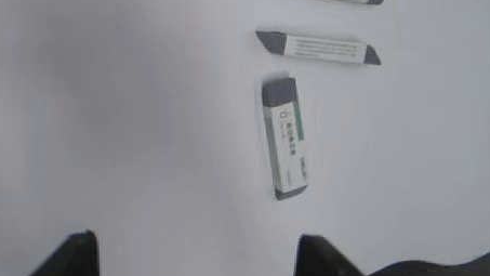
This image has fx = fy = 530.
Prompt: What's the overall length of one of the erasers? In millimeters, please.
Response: 62 mm.

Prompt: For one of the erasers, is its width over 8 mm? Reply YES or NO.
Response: YES.

